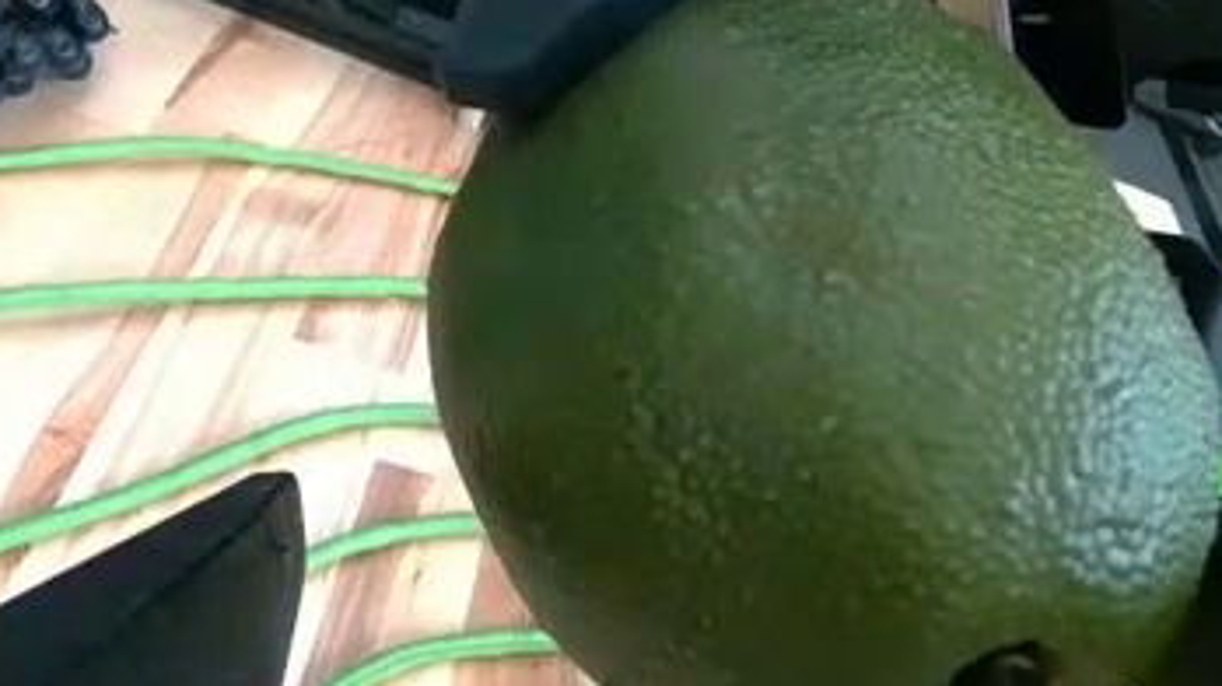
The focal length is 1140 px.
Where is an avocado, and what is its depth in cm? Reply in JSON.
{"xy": [831, 407], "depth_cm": 7.2}
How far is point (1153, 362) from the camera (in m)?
0.077
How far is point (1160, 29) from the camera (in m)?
0.131
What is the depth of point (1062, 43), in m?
0.145
